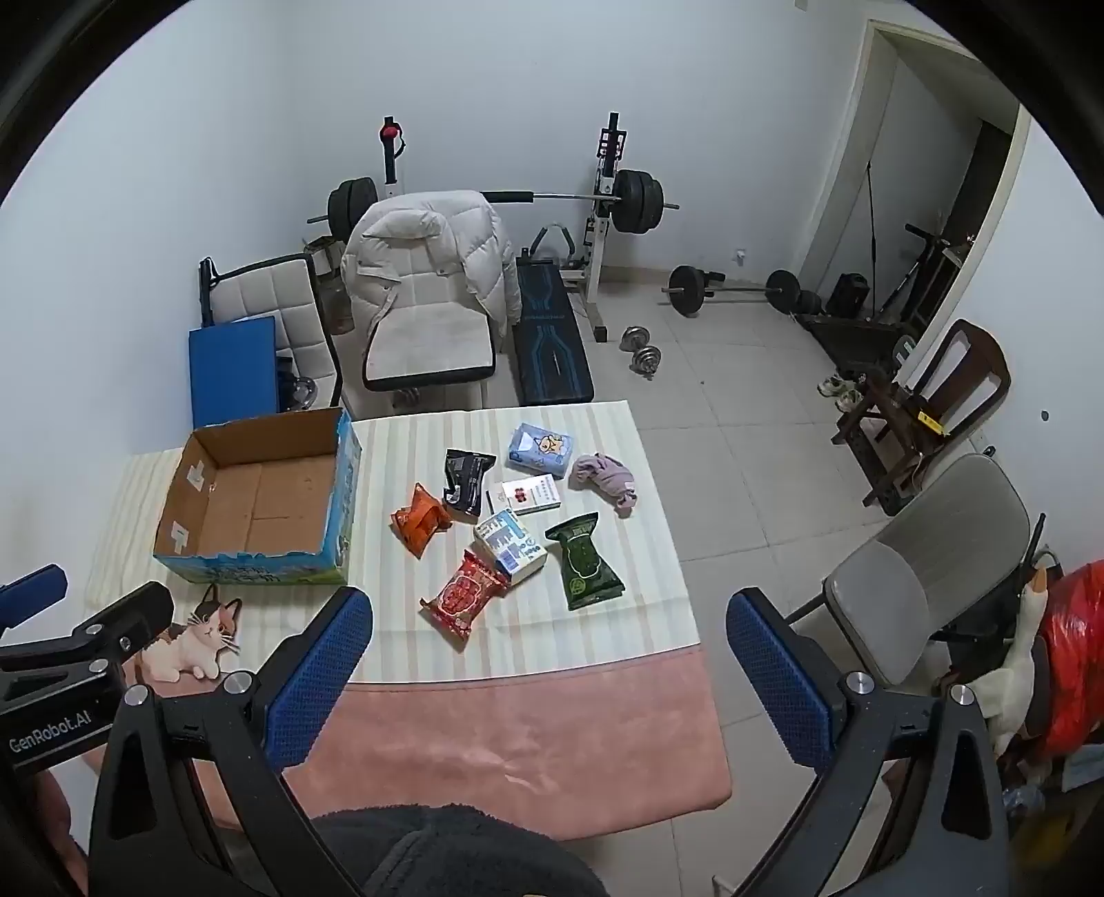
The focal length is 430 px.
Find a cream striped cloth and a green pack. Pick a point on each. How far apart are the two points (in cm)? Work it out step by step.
Cream striped cloth: at (526, 631), depth ≈ 56.0 cm
Green pack: at (592, 580), depth ≈ 59.5 cm
Difference in the image plane ≈ 11.3 cm
Depth difference = 59.5 - 56.0 = 3.5 cm
Distance = sqrt(difference in the image plane^2 + depth difference^2) = sqrt(11.3^2 + 3.5^2) = 11.8 cm
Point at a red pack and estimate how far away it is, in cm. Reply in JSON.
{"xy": [477, 580], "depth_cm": 57.5}
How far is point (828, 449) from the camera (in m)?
1.787
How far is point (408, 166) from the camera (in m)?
1.633
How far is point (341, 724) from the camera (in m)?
0.446
